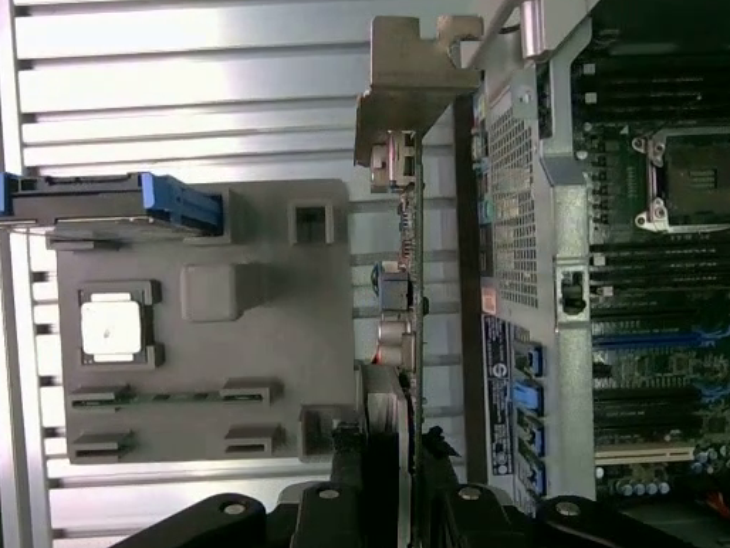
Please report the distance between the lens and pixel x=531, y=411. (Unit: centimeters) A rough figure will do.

Looks like 29 centimeters.

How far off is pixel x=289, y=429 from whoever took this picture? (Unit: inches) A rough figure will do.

Looks like 17 inches.

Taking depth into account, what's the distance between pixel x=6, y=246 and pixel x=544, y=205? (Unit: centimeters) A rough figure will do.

Around 39 centimeters, point to point.

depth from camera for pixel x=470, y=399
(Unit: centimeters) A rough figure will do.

The depth is 41 centimeters.

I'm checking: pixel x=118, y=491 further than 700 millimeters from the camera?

No.

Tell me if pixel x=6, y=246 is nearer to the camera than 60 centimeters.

Yes.

